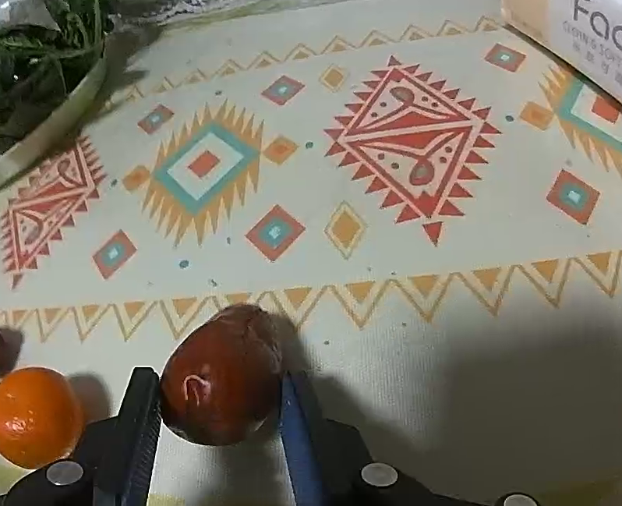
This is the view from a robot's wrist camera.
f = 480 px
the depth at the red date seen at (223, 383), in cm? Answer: It's roughly 10.8 centimeters from the lens.
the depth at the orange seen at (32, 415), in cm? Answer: It's roughly 12.5 centimeters from the lens.
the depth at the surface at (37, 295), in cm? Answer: It's roughly 18.6 centimeters from the lens.
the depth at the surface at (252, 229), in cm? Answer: It's roughly 18.0 centimeters from the lens.
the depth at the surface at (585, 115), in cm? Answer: It's roughly 17.6 centimeters from the lens.
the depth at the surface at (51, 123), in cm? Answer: It's roughly 23.7 centimeters from the lens.
